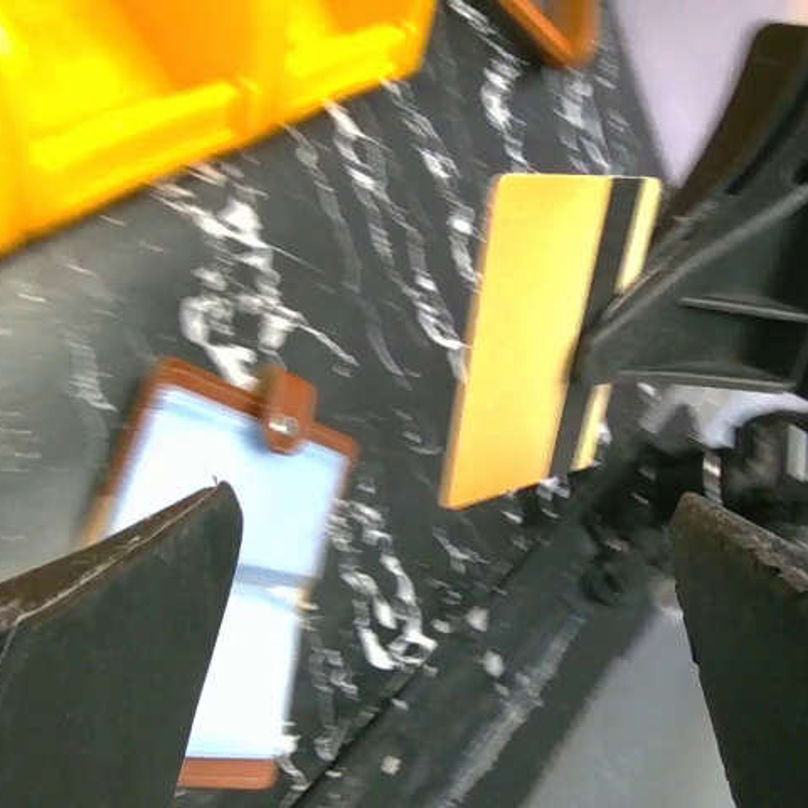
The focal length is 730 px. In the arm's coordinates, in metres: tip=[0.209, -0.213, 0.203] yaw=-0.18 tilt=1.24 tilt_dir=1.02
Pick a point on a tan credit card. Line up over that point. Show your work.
Tan credit card: pixel (569, 223)
Going straight down, the gripper lands at: (94, 528)
Error right in the image ≈ 0.026 m
Error up in the image ≈ 0.065 m
Image right, in the arm's axes = (cos(yaw), sin(yaw)) = (cos(-0.18), sin(-0.18)) = (0.984, -0.179)
Image up, in the arm's axes = (-sin(yaw), cos(yaw)) = (0.179, 0.984)
Move = error right × image right + error up × image up = 0.026 × (0.984, -0.179) + 0.065 × (0.179, 0.984) = (0.037, 0.059) m
Target = tip + move = (0.209, -0.213) + (0.037, 0.059) = (0.246, -0.154) m
Length of the move = √(0.037² + 0.059²) = 0.070 m
Lined up before the move (within 0.02 m)? 0.070 ≥ 0.02, so no
